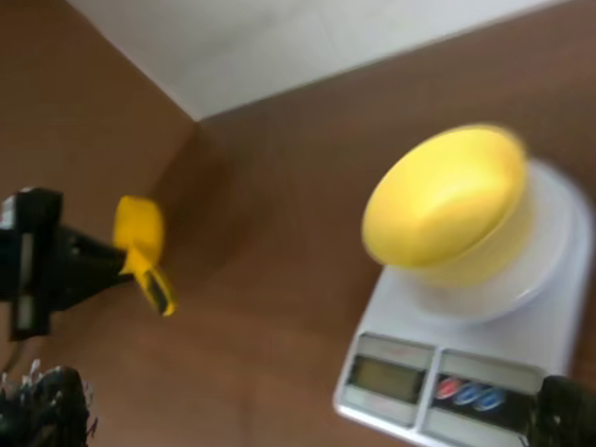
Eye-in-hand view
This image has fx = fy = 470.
The camera is separated from pixel x=103, y=39 by 97.3 centimeters.
From the lens, pixel x=138, y=7 is about 85.9 centimeters away.
The distance from the camera to pixel x=384, y=252 is 32.5 centimeters.
The offset in depth of pixel x=15, y=0 relative to pixel x=494, y=16 is 32.7 centimeters.
Looking through the camera, pixel x=44, y=307 is about 36.0 centimeters away.
The camera's distance to pixel x=564, y=62 comes out to 43.5 centimeters.
